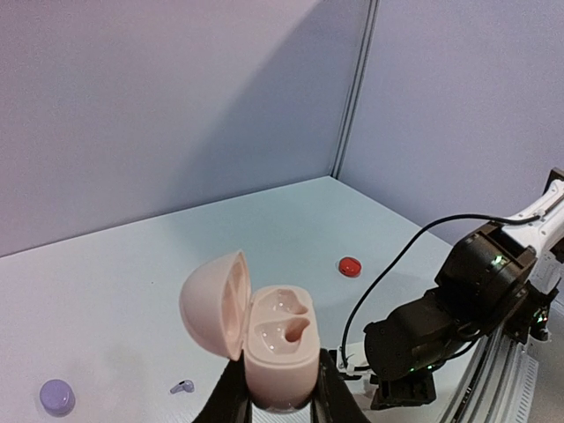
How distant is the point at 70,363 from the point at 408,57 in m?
1.110

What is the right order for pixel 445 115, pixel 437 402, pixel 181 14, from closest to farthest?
pixel 437 402
pixel 181 14
pixel 445 115

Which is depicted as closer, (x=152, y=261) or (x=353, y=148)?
(x=152, y=261)

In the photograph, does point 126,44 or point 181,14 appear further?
point 181,14

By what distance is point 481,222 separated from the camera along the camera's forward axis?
0.753 metres

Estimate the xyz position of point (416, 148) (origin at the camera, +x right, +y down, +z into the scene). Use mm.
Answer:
(437, -190, 878)

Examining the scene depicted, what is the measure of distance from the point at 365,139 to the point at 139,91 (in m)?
0.760

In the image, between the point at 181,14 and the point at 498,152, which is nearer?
the point at 181,14

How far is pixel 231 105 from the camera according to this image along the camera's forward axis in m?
0.686

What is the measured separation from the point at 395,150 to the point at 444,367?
70.6 cm

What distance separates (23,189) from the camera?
16.86 inches

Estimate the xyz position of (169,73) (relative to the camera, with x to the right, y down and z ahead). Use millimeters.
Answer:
(-223, -274, 543)

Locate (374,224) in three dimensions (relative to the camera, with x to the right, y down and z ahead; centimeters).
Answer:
(27.2, 4.6, 82.6)

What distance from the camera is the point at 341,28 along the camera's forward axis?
800 mm

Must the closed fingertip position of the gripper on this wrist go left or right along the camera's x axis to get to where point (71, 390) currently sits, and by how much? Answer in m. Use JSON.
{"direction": "left", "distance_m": 0.275}

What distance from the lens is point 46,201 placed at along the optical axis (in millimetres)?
473

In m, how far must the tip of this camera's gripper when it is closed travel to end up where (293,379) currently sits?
0.028

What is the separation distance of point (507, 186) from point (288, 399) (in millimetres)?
899

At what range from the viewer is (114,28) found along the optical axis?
0.420 m

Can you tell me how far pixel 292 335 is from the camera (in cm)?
8.0

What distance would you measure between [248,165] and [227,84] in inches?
9.52

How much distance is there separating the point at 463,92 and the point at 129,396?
1.022 meters

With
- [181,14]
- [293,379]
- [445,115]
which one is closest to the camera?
[293,379]

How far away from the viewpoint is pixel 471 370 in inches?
16.23

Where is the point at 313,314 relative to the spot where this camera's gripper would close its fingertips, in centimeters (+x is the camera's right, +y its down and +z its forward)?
(1.0, -2.2, -0.9)

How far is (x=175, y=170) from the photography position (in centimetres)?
66.8

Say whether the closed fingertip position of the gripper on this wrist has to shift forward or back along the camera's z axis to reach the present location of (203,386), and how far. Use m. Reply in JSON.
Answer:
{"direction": "forward", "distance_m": 0.256}
